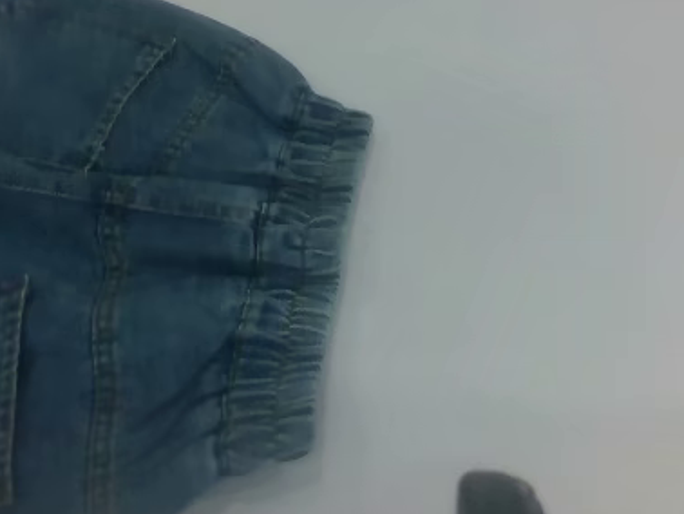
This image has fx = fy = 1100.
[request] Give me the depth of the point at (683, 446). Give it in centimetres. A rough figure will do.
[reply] approximately 50 cm
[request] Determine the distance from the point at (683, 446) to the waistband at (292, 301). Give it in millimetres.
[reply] approximately 189 mm
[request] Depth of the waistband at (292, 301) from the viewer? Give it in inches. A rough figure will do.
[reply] approximately 21 in
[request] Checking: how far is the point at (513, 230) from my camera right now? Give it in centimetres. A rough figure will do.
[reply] approximately 58 cm
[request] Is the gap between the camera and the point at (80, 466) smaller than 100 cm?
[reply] yes
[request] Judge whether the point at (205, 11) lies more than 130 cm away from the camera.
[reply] no
